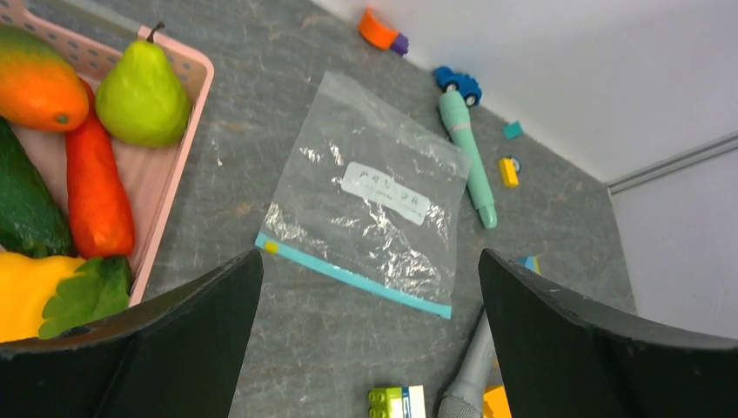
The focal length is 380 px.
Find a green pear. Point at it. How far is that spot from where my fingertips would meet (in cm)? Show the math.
Where the fingertips would meet: at (370, 257), depth ≈ 14.9 cm
Green pear: at (141, 97), depth ≈ 30.9 cm
Forward = object depth − fingertip depth = 30.9 − 14.9 = 16.0 cm
Right of the fingertips ≈ -19.2 cm
Down from the fingertips ≈ -11.2 cm
Straight-line distance = √(forward² + right² + down²) = √(16.0² + (-19.2)² + (-11.2)²) = 27.4 cm
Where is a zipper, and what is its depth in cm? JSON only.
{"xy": [352, 277], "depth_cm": 43.9}
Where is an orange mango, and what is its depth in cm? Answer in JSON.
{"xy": [35, 87], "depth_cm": 26.9}
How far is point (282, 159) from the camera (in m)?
0.447
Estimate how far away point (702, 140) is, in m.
0.794
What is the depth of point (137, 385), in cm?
6.9
